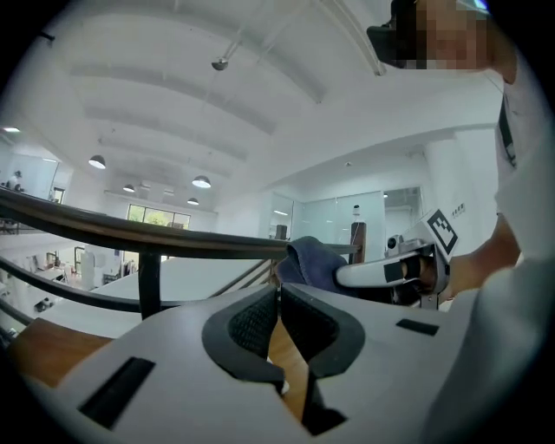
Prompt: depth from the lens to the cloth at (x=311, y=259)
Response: 0.15 meters

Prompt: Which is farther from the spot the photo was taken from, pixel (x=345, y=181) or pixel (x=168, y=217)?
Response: pixel (x=168, y=217)

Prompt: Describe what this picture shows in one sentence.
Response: A wide-angle gripper camera view shows a person holding a handheld device with a dark blue cloth beside a dark railing, inside a bright white room with hanging lamps.

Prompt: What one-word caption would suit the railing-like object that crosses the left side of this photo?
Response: Railing

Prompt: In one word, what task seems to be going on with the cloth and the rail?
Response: Wiping

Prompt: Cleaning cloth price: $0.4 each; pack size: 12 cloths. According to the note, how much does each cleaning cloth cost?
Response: $0.4 each

